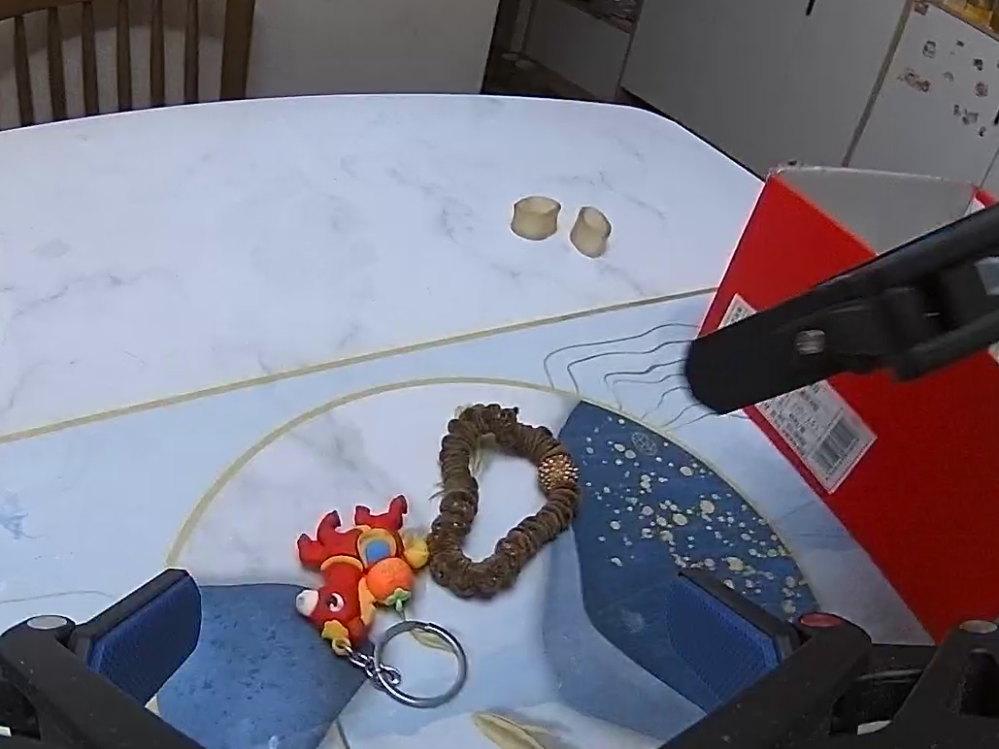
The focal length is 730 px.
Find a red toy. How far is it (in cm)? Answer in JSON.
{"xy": [370, 563], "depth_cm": 23.0}
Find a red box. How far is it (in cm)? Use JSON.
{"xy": [957, 484], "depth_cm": 23.6}
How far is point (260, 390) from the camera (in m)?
0.296
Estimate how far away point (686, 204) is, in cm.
50.8
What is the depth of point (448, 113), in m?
0.548
